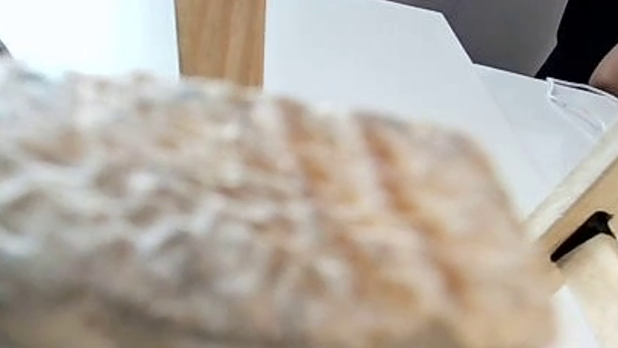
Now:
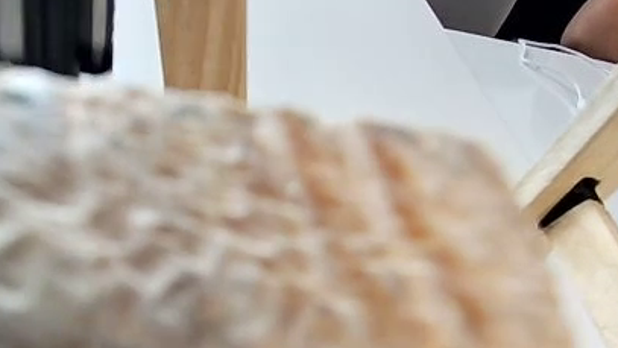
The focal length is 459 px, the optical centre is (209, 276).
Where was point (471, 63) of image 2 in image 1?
[499, 98]
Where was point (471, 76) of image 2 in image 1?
[498, 110]
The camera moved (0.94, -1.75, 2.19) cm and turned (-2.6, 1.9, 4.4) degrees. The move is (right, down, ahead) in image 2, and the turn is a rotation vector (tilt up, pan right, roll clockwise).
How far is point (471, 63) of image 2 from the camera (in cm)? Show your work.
Match in image 1: (499, 98)
Lens distortion: small
Without the rotation = (499, 98) rotated by (2.6, -1.9, -4.4) degrees = (468, 56)
Shift in y = 56 - 63 = -7 px, too small to triangulate
Estimated depth ≈ 48.6 cm
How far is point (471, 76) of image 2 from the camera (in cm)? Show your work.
Match in image 1: (498, 110)
Lens distortion: small
Without the rotation = (498, 110) rotated by (2.6, -1.9, -4.4) degrees = (468, 68)
Shift in y = 68 - 76 = -8 px, too small to triangulate
Estimated depth ≈ 47.1 cm
